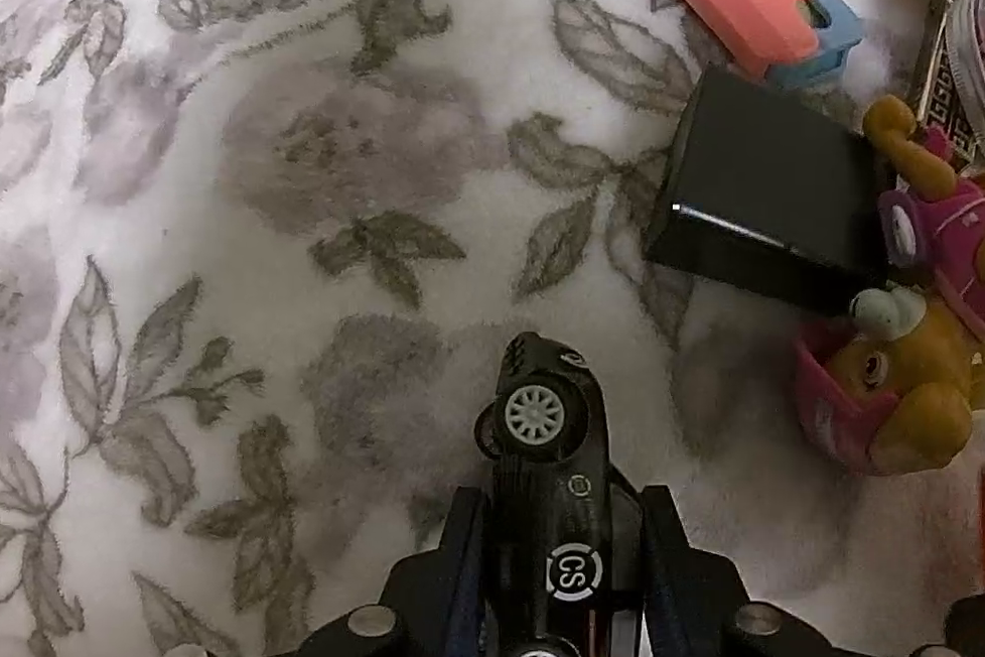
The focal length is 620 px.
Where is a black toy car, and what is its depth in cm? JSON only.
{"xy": [559, 542], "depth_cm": 9.6}
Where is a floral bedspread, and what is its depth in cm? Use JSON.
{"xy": [156, 159], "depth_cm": 14.9}
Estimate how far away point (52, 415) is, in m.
0.133
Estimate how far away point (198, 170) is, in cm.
14.8
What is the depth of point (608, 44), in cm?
15.7
